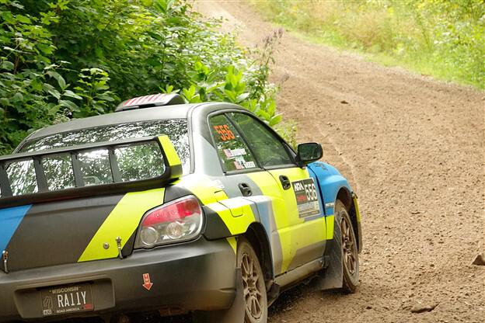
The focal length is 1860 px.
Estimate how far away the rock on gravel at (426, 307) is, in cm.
1268.0
